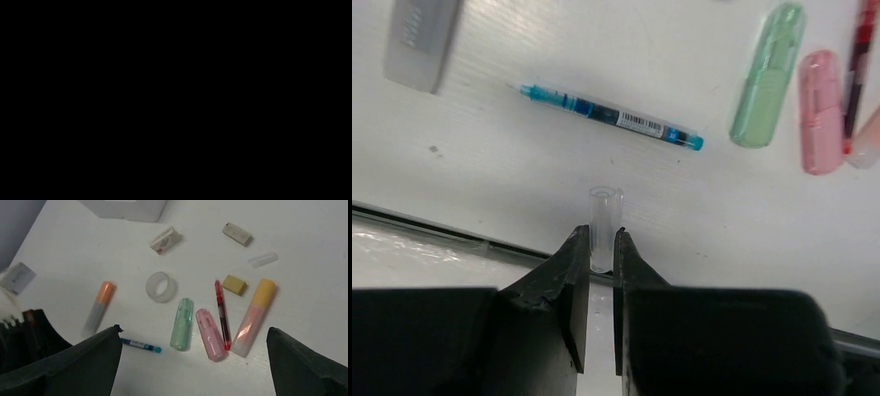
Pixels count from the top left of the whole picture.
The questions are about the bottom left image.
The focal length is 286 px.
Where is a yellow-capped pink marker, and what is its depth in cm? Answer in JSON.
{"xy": [253, 316], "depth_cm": 40.6}
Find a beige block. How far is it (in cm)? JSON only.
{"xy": [235, 285], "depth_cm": 44.0}
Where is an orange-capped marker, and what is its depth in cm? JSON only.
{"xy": [99, 306], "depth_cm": 54.1}
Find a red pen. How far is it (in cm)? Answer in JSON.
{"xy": [222, 313], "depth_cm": 43.7}
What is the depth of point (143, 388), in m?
0.45
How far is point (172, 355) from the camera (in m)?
0.45
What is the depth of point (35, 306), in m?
0.64
